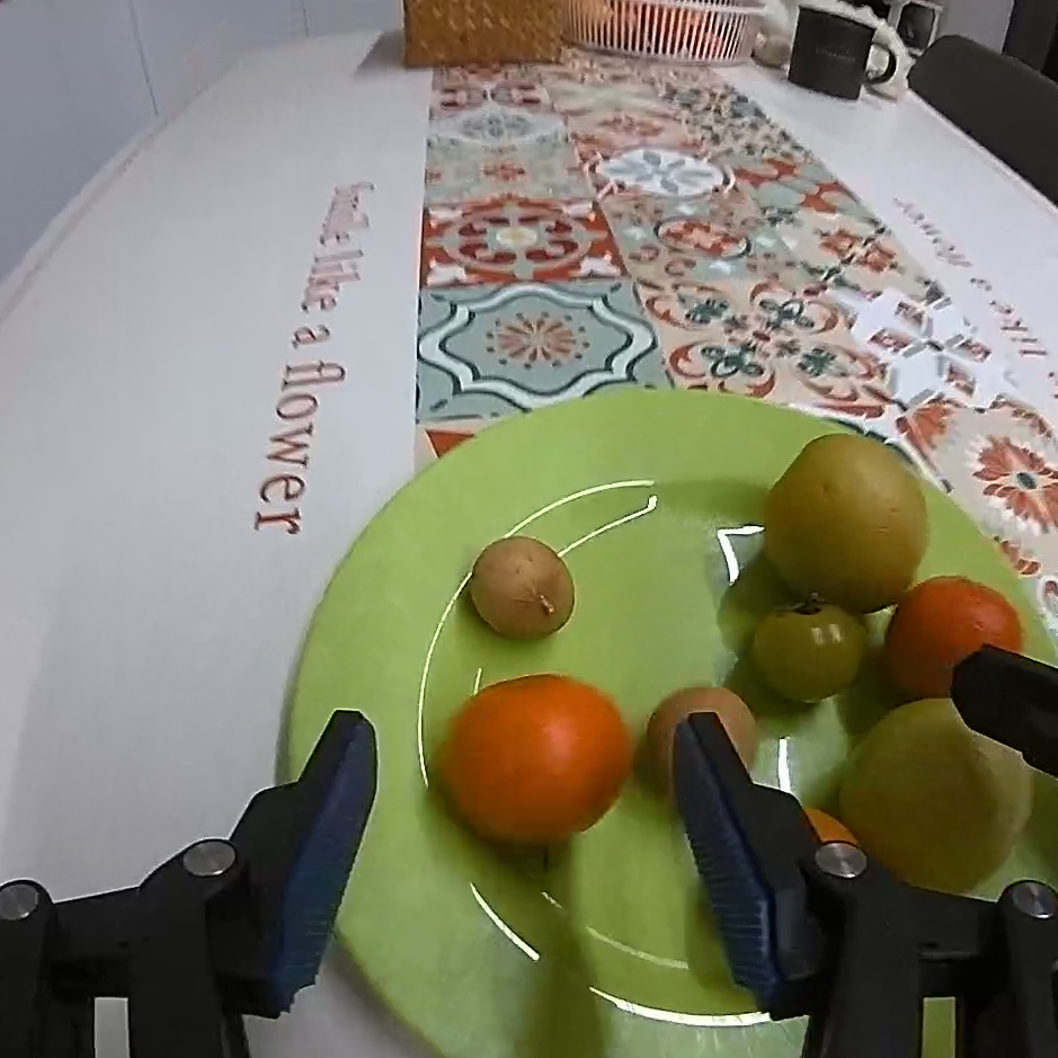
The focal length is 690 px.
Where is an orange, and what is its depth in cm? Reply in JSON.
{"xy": [534, 754], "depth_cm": 13.6}
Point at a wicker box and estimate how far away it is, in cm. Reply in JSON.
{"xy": [472, 11], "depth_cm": 50.9}
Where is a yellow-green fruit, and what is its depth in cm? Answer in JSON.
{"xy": [847, 510], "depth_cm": 16.3}
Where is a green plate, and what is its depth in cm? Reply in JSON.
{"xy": [566, 978], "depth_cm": 13.0}
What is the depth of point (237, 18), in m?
1.186
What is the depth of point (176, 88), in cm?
128.7
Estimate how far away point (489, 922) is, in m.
0.137
